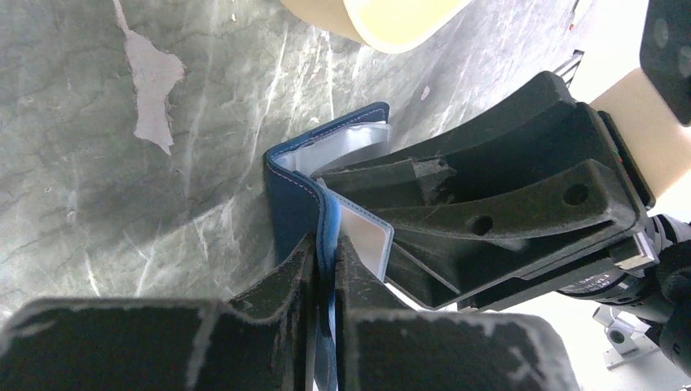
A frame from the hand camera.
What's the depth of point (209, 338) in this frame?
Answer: 3.3 centimetres
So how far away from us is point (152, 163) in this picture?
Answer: 12.0 centimetres
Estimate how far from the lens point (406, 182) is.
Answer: 17.4 centimetres
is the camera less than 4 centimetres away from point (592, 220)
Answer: no
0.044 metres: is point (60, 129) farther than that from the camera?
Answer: yes
